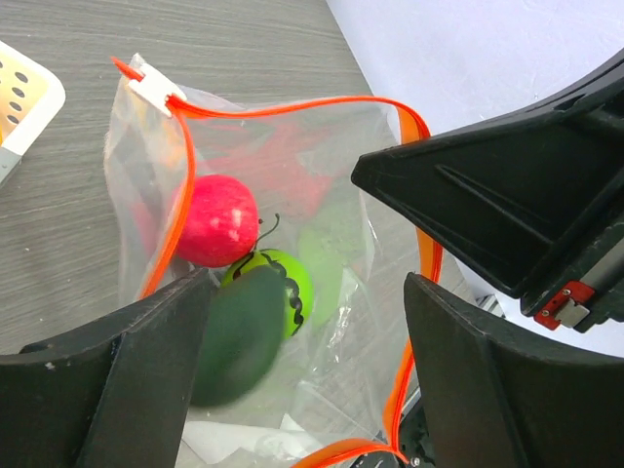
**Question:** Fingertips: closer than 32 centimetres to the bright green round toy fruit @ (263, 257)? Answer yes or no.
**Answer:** Yes.

